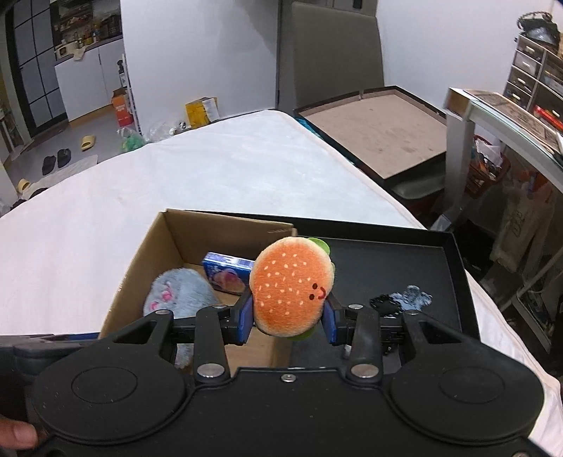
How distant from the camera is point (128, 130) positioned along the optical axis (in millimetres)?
1130

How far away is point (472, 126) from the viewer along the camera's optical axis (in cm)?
30.4

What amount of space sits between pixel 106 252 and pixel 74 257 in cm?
7.2

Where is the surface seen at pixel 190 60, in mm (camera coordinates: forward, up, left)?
(1110, 911, 520)

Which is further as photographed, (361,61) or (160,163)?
(361,61)

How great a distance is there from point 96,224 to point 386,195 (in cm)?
51.3

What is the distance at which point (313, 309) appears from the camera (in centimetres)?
11.5

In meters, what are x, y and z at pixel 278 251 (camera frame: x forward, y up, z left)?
(0.127, -0.009, 0.005)

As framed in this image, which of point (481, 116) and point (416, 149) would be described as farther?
point (416, 149)

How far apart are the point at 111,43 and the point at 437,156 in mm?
2546

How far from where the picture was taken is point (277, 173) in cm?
46.5

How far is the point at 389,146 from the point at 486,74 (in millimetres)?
408

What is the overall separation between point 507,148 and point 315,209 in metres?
0.609

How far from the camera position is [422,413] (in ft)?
0.126

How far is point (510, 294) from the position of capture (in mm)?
516

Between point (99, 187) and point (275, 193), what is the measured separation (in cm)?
38.2

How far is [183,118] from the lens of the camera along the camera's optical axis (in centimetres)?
130.3

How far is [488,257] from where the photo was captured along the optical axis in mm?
563

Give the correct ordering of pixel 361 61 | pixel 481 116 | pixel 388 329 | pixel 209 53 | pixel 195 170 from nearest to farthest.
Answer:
pixel 388 329 → pixel 481 116 → pixel 195 170 → pixel 361 61 → pixel 209 53

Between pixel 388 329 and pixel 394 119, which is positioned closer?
pixel 388 329

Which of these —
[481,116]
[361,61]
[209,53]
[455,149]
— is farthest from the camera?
[209,53]

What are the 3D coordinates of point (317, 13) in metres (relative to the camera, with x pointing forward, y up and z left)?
(0.555, 0.629, -0.082)

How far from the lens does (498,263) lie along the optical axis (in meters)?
0.523
